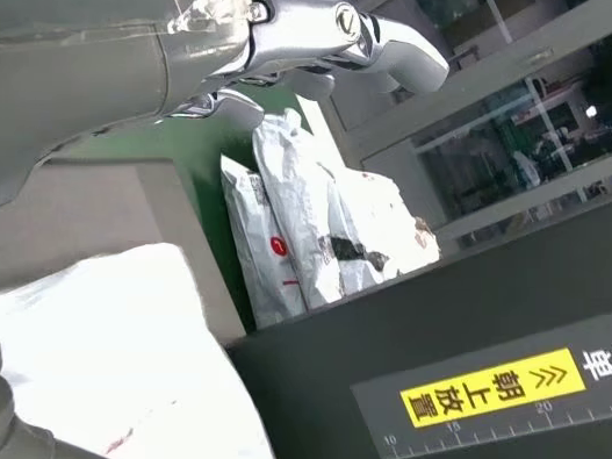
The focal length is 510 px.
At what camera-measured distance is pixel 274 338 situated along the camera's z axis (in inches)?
12.38

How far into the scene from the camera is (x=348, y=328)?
289 millimetres

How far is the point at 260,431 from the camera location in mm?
326

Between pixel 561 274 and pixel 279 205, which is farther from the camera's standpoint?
pixel 279 205

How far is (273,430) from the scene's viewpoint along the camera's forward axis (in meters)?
0.32

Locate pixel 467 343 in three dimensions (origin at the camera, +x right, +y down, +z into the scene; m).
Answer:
(0.084, 0.059, 0.257)

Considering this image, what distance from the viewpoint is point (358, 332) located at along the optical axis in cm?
28.6

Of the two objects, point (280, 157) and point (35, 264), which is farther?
point (280, 157)

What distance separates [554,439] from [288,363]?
151 millimetres

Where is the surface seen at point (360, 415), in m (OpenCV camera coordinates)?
(0.032, 0.108, 0.291)

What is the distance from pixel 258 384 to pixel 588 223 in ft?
0.70

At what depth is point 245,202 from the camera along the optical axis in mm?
435

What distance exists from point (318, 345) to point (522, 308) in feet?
0.39

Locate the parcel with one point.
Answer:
(120, 373)

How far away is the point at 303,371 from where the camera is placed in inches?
12.07

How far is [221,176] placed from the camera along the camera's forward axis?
44.5 centimetres

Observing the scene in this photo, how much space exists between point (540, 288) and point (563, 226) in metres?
0.03
